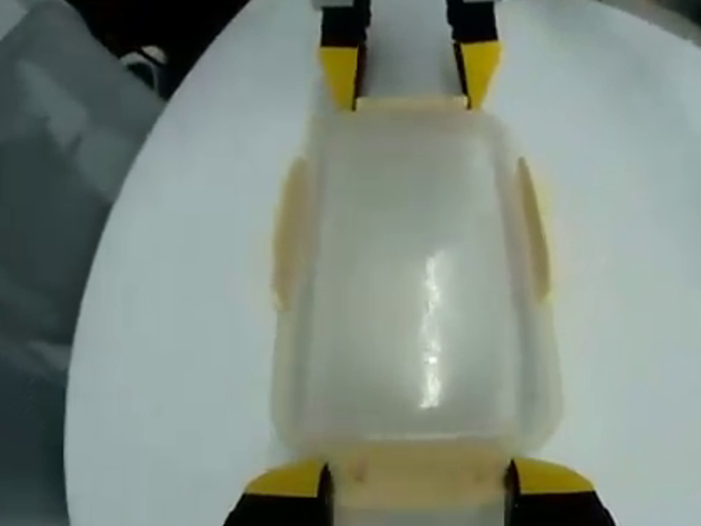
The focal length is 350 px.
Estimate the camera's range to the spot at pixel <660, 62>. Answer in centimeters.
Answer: 22.8 centimeters.
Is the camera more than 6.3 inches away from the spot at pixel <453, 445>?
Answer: No.
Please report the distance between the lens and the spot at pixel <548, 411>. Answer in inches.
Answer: 4.6 inches.
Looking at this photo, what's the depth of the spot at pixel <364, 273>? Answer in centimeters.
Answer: 14.7 centimeters.
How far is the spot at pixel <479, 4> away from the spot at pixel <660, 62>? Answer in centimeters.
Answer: 29.8 centimeters.
